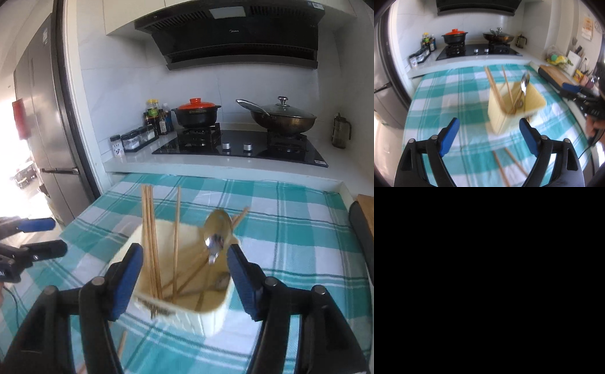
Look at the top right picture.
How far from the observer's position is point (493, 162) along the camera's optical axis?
0.215m

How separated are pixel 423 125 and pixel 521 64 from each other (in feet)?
2.538

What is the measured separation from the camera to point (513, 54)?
0.725 meters

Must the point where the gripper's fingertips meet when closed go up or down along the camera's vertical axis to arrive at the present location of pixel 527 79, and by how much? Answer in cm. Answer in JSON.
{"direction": "up", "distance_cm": 8.6}

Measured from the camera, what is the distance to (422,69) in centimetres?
48.8

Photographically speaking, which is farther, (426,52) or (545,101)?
(426,52)

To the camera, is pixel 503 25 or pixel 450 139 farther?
pixel 503 25

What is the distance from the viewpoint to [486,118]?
333mm

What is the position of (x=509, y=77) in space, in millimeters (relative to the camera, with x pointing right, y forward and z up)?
(130, 546, 112)

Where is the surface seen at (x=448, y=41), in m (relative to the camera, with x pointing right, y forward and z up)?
(-0.358, 0.625, 0.473)

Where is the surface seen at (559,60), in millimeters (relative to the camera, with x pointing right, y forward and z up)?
(670, 600, 332)

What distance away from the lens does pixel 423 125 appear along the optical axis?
0.890 feet

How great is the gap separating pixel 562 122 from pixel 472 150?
0.434m

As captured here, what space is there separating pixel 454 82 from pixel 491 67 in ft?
0.907

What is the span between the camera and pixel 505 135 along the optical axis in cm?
28.5

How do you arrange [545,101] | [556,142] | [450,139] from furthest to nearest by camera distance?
[545,101], [450,139], [556,142]

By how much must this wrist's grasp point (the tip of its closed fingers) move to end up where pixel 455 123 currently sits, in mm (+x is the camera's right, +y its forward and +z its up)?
(-43, -24, -2)

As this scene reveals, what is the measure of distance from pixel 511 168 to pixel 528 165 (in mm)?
59

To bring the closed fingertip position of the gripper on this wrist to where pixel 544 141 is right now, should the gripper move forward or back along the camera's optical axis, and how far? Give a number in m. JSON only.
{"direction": "back", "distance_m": 0.066}

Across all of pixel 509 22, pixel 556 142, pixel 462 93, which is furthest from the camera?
pixel 509 22

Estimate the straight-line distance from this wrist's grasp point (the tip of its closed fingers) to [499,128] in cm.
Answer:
14.0

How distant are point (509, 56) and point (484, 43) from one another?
0.518 m

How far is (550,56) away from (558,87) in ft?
1.519

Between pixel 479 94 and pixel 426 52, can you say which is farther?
pixel 426 52

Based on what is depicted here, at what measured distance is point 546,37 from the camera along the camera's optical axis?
24.17 inches

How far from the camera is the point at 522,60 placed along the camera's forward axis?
2.182 feet

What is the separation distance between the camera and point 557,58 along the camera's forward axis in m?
0.610
